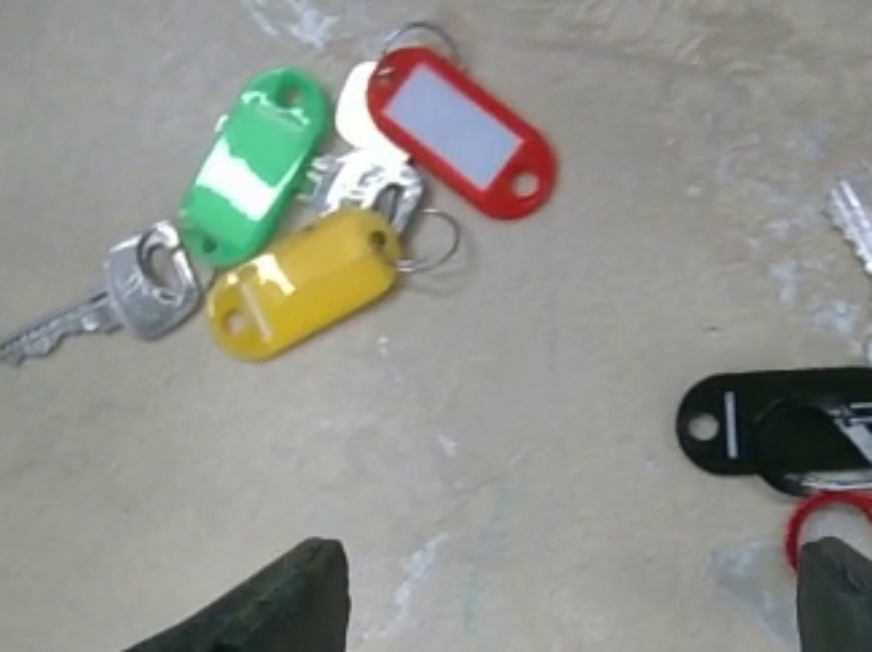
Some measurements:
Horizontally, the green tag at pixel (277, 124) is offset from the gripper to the left.
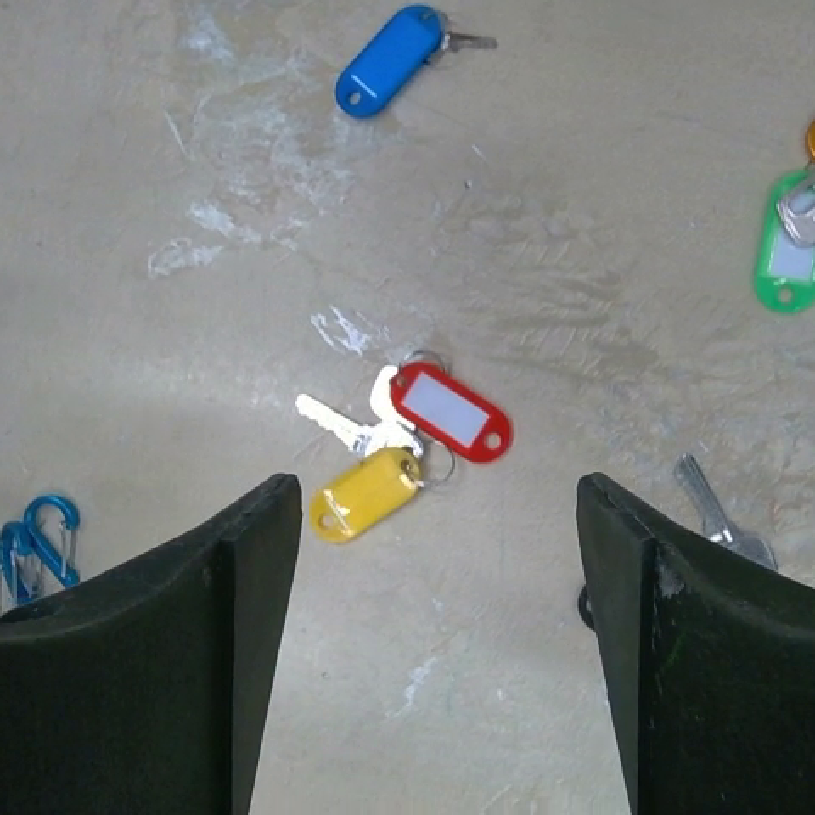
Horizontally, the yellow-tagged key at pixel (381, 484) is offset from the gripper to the left.
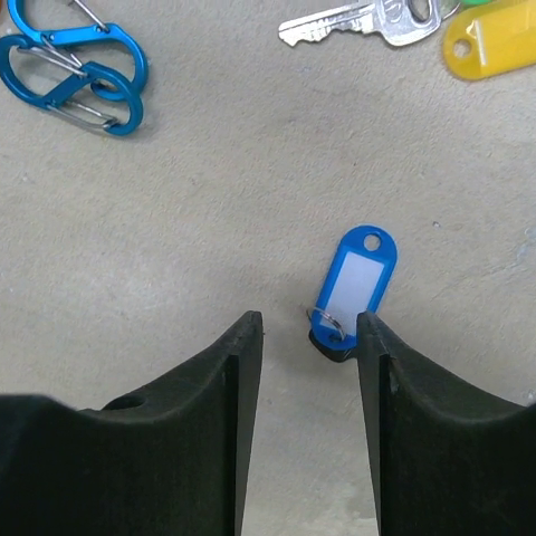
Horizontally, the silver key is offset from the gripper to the right.
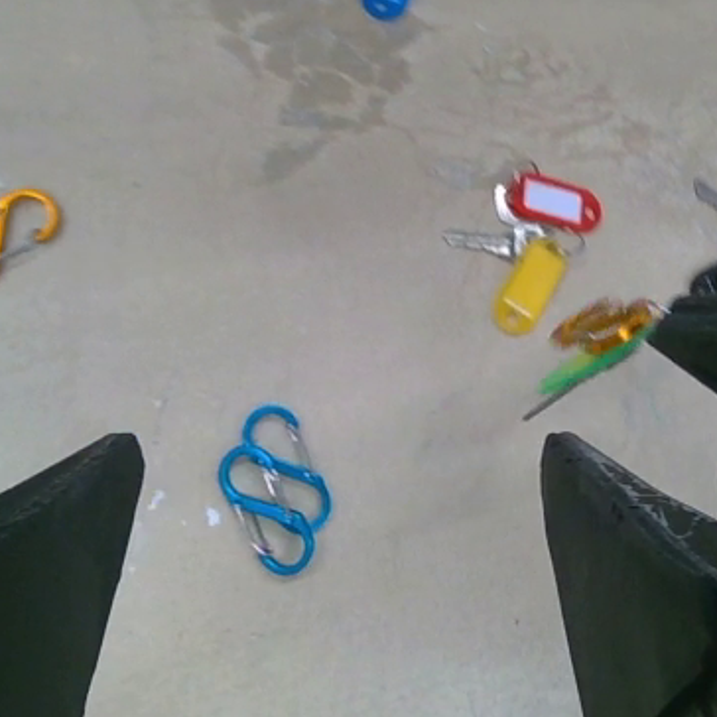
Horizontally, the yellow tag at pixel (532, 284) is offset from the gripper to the right.
